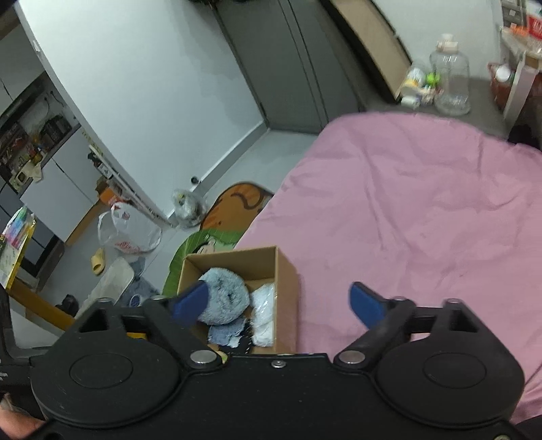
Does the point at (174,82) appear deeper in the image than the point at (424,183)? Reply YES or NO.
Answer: YES
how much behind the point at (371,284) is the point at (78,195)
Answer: Roughly 1376mm
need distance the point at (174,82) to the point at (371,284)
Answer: Roughly 1265mm
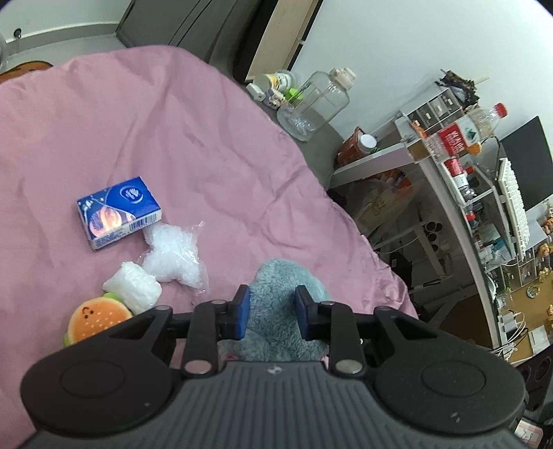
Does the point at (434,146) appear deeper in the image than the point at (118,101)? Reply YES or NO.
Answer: YES
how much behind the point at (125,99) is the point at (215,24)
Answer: Roughly 526mm
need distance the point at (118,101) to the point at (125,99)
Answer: Roughly 12mm
